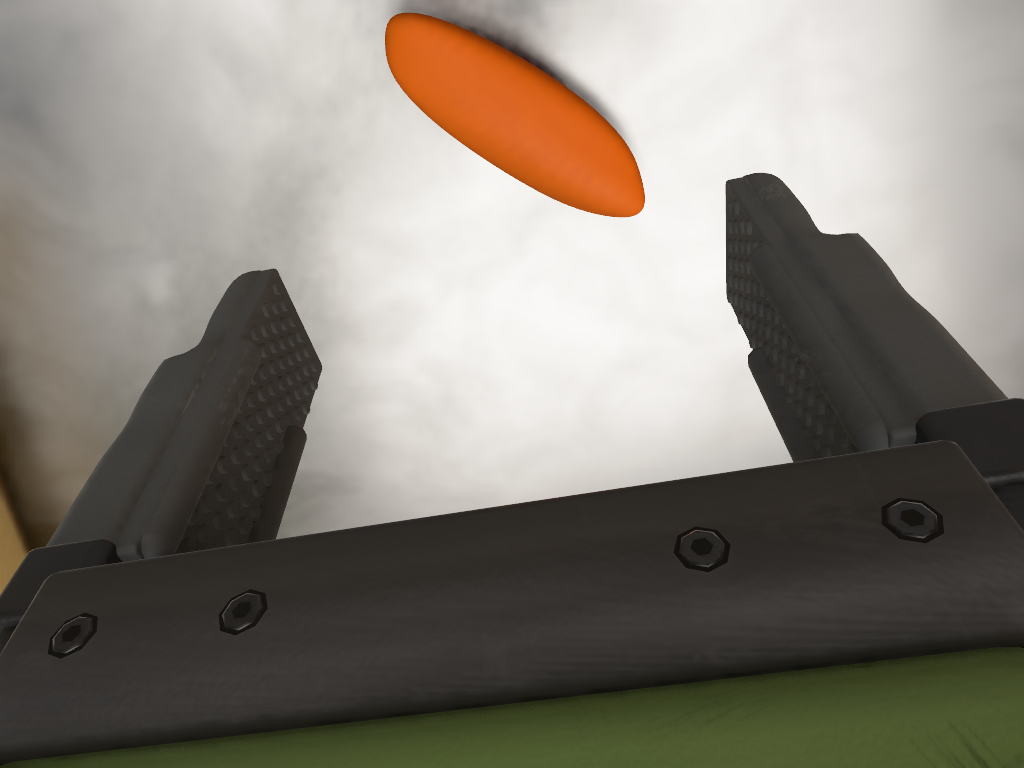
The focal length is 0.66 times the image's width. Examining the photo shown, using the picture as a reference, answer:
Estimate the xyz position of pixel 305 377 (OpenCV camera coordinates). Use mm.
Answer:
(-46, -1, 154)

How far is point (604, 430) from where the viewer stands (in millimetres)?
316

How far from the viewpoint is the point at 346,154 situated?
0.234m

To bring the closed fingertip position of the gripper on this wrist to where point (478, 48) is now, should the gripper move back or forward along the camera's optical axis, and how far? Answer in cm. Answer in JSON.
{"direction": "forward", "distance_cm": 4.6}

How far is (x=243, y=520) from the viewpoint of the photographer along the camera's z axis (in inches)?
4.59

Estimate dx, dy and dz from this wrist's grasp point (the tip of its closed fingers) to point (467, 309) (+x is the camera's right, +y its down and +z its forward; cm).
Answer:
(-1.6, -0.7, 12.2)

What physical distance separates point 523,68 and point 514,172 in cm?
3.2

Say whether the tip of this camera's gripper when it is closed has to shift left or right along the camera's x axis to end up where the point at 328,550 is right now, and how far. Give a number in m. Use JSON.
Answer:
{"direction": "left", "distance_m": 0.017}

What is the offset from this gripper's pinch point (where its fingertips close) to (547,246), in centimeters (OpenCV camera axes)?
(1.5, -2.9, 10.5)

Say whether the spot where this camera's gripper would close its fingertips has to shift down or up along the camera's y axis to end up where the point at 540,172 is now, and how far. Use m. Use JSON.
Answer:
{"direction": "up", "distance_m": 0.044}

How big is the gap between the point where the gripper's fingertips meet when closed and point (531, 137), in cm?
7.8

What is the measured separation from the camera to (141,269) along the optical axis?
10.22 inches

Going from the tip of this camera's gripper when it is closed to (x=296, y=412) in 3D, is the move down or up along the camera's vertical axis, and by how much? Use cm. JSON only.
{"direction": "down", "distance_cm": 2.9}

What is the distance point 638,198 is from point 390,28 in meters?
0.092

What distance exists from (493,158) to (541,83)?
2.7cm

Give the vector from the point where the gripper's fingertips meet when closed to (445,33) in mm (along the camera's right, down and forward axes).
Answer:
(-18, -77, 44)

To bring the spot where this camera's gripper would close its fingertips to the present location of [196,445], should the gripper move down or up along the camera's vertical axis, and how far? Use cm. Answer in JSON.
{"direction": "down", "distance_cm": 3.2}

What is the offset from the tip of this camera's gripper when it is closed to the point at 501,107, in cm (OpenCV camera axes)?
(-0.2, -5.9, 5.3)

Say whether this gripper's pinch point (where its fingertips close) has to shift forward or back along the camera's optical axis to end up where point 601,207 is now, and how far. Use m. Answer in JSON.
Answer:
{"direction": "forward", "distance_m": 0.078}

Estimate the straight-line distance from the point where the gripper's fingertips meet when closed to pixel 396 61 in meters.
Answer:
0.094
